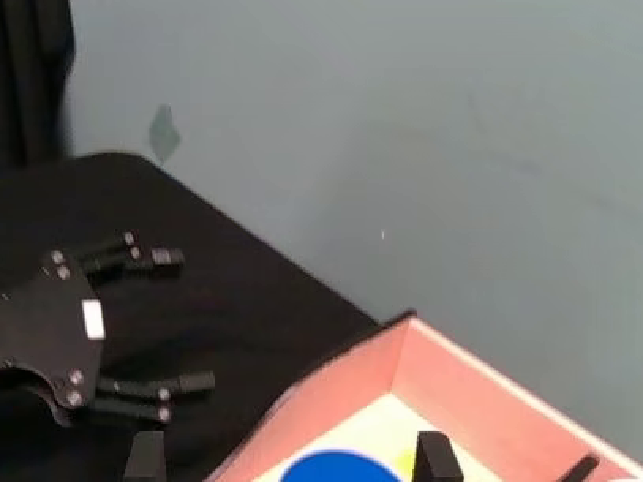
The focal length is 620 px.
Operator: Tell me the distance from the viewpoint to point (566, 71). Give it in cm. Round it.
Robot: about 40 cm
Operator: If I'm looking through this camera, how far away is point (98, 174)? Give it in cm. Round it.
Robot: about 73 cm
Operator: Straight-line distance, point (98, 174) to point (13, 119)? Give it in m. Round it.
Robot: about 0.22 m
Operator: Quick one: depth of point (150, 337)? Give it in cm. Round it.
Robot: about 50 cm
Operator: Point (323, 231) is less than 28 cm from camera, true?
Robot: no
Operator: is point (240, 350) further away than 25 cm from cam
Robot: yes
